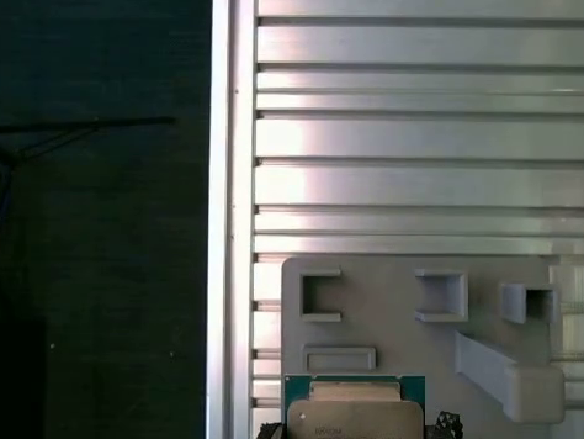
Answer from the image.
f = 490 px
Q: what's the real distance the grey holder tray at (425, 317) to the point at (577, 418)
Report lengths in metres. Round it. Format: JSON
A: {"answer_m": 0.17}
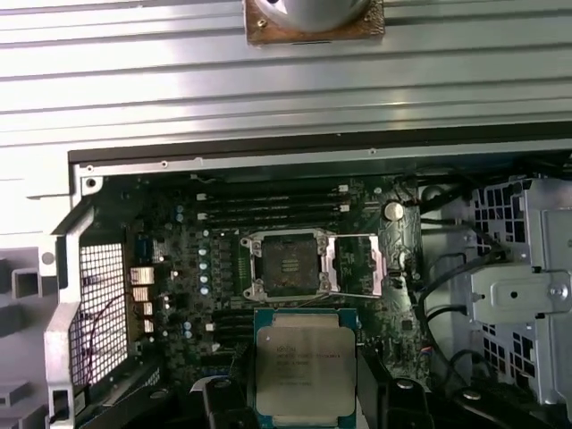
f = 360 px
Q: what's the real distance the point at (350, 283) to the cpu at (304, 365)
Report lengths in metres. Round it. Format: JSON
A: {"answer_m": 0.24}
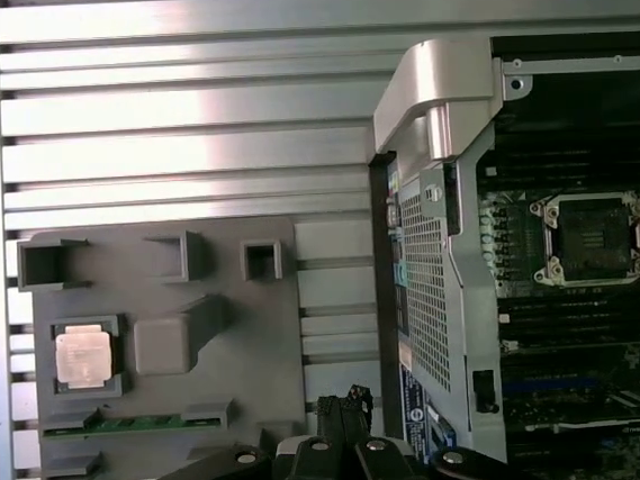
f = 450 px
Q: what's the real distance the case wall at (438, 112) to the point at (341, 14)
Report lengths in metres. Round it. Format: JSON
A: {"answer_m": 0.22}
